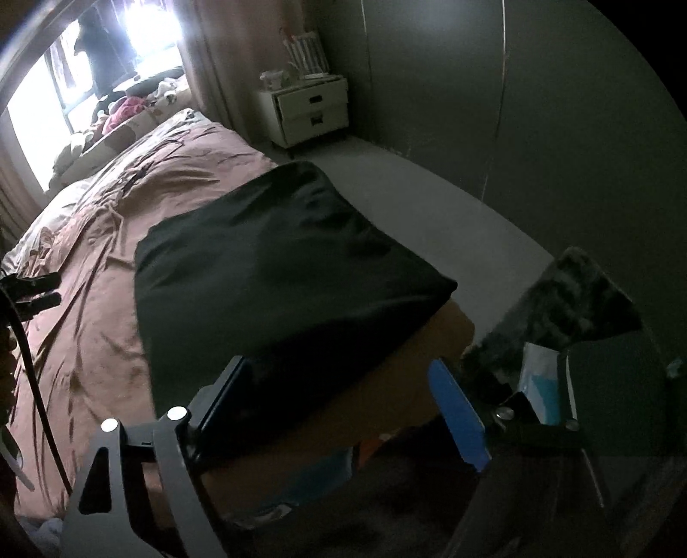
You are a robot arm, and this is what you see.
Prompt: How much distance lies between pixel (438, 77) and pixel (469, 116), point to point?
[A] 38.8 cm [B] 22.7 cm
Response: B

Prompt: From this vantage point, how far off is pixel (348, 241)?
[A] 23.6 cm [B] 36.7 cm [C] 57.1 cm
Response: B

Prompt: How far back from pixel (403, 354) is pixel (438, 77) along the optical axis?
[A] 100.1 cm [B] 59.0 cm
Response: B

Prompt: How far off is pixel (151, 234) from whoever took this picture?
[A] 91.0 cm [B] 44.6 cm
Response: B

Prompt: Which has more distance from the camera: pixel (544, 321) or pixel (469, 116)?
[A] pixel (544, 321) [B] pixel (469, 116)
Response: B

Prompt: camera to pixel (537, 341) distance pls
[A] 64.1 cm [B] 43.8 cm
Response: A

Prompt: Let me check the distance from pixel (537, 341) to pixel (348, 241).
[A] 65.0 cm [B] 138.6 cm [C] 14.3 cm [D] 30.5 cm
Response: A

